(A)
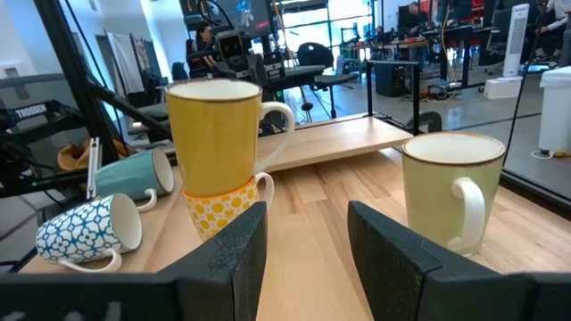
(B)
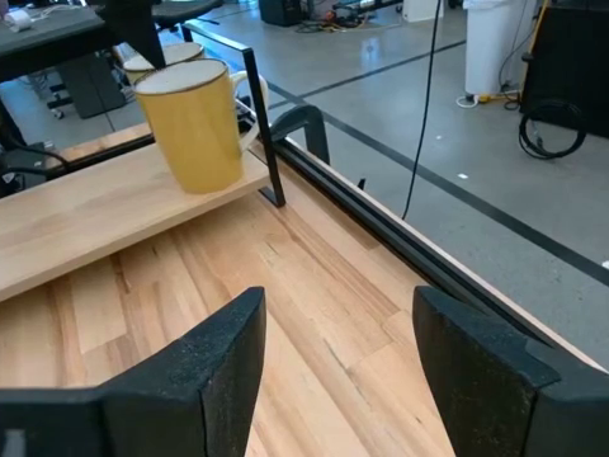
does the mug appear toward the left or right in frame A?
right

